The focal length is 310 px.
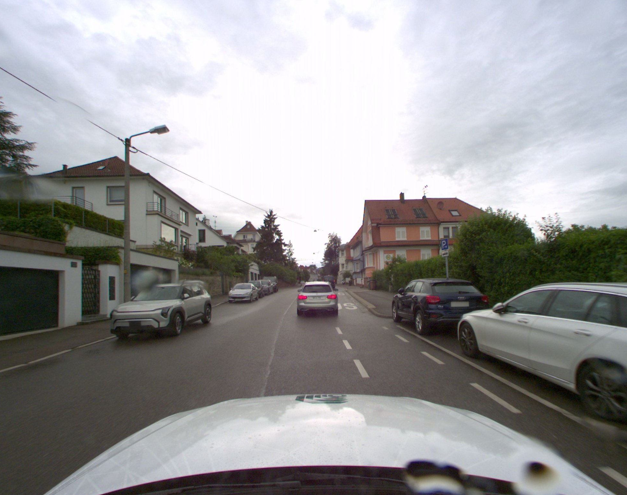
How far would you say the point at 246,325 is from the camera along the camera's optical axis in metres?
10.5

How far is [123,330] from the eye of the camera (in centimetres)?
857

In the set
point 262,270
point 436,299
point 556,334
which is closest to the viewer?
point 556,334

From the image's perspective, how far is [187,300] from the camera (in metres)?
10.4

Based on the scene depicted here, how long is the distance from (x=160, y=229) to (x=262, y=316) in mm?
20075

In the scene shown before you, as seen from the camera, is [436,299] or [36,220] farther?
[36,220]

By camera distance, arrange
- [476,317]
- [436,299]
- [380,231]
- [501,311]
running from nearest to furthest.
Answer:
[501,311], [476,317], [436,299], [380,231]

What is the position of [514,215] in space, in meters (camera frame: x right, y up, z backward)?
(7.81, 1.21, -12.21)

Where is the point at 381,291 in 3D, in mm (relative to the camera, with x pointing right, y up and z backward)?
(6156, -3958, -27778)

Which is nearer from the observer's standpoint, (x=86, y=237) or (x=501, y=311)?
(x=501, y=311)

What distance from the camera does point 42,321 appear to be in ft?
34.0

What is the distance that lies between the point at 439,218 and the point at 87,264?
4045 cm

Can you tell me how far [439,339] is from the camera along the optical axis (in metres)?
7.24

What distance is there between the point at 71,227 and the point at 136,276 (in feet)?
11.9

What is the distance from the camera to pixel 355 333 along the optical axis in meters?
8.39

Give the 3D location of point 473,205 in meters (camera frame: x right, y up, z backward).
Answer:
(23.46, 6.00, -46.06)

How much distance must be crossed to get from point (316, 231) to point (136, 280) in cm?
2885

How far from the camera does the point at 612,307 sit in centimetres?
323

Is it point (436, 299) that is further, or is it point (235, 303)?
point (235, 303)

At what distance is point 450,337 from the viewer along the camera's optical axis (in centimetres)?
747

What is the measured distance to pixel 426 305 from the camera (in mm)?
7896

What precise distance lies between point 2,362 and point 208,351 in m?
4.17

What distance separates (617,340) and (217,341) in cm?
741
